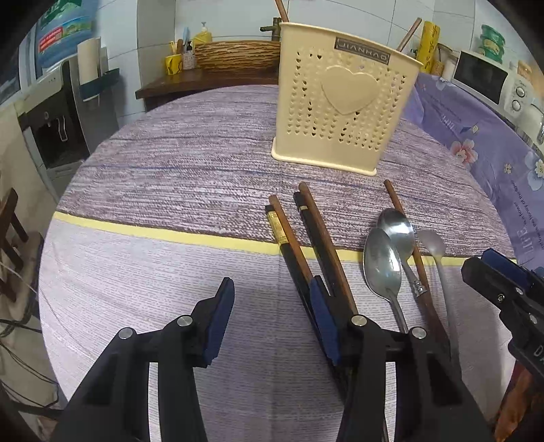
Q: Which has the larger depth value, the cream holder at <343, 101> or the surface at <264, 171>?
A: the surface at <264, 171>
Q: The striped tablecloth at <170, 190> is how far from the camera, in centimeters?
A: 19.0 cm
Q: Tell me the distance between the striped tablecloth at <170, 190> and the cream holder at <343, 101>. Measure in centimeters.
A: 19.3 cm
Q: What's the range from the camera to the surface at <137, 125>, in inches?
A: 11.4 in
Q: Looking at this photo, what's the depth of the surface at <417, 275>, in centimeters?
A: 15.0 cm
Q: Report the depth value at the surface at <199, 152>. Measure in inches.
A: 9.2 in
